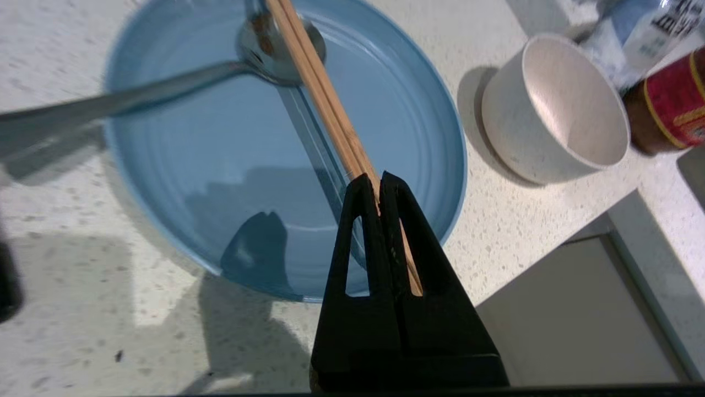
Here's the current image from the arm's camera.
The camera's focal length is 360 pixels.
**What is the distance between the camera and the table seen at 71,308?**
14.4 cm.

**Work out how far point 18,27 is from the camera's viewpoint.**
17.0 cm.

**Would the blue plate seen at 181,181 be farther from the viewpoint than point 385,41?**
No.

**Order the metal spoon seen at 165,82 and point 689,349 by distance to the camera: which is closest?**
The metal spoon seen at 165,82.

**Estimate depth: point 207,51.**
19.4 cm.

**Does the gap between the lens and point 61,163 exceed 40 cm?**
No.

